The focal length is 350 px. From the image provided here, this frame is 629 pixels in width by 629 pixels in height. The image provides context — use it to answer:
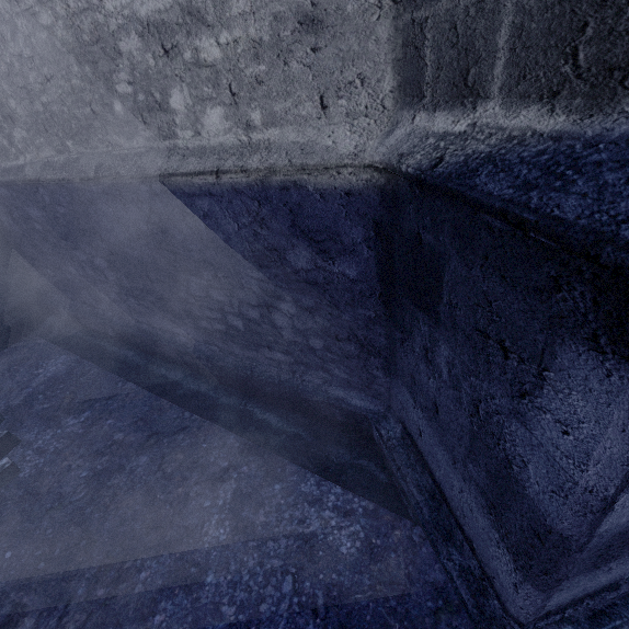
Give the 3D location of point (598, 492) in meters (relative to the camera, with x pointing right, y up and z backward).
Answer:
(0.82, -0.51, -0.99)

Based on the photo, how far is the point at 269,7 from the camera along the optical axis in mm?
1847

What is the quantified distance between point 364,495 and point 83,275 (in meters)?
4.42

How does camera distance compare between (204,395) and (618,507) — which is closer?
(618,507)

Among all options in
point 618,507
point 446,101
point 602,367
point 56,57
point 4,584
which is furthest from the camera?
point 56,57

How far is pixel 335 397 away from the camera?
3.16 meters

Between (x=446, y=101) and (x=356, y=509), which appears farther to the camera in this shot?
(x=356, y=509)

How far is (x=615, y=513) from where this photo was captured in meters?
1.08

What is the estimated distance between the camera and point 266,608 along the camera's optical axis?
90.2 inches

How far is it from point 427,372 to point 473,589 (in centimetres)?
119

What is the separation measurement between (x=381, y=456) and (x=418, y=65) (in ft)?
8.79

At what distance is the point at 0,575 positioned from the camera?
270cm

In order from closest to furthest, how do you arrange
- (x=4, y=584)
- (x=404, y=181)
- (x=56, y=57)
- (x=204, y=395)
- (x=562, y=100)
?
(x=562, y=100), (x=404, y=181), (x=4, y=584), (x=56, y=57), (x=204, y=395)

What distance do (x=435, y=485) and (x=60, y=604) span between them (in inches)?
111

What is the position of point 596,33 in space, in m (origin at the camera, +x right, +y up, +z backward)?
(0.65, 0.64, -0.83)

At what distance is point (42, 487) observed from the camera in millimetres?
3342

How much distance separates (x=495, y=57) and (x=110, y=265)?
417 cm

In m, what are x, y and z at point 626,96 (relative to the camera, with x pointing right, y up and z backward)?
(0.69, 0.48, -0.80)

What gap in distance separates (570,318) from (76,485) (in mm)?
4130

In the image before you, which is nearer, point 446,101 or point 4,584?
point 446,101

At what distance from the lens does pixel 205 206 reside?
2.65 meters

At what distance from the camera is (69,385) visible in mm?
4617

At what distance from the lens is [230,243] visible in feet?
8.95
